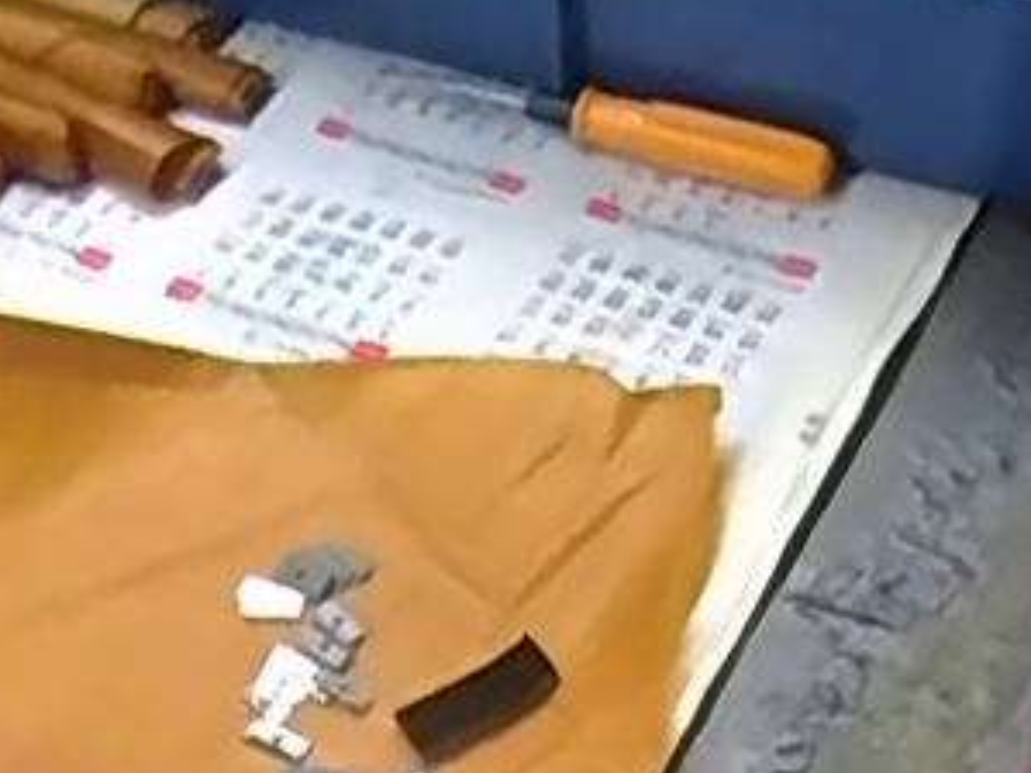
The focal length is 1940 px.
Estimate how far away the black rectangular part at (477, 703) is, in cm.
38.9
